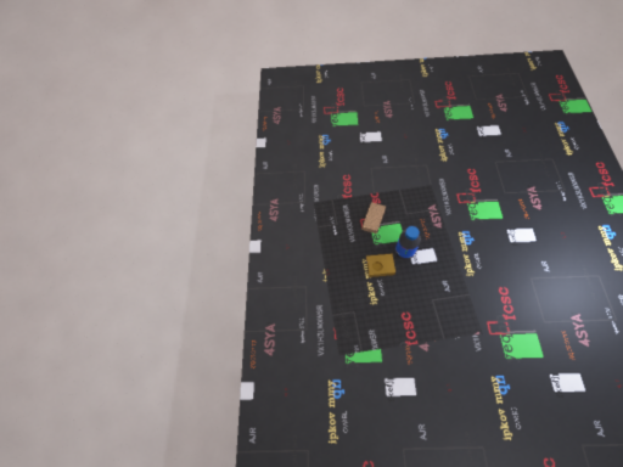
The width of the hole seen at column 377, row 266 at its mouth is 0.026 m.
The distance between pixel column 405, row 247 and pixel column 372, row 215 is 0.149 m.
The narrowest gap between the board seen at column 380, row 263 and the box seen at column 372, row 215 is 0.069 m.
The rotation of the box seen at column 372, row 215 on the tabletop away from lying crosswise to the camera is 69°.
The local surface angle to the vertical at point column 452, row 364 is 90°.
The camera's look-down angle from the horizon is 62°.
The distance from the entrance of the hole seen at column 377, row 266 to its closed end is 0.009 m.
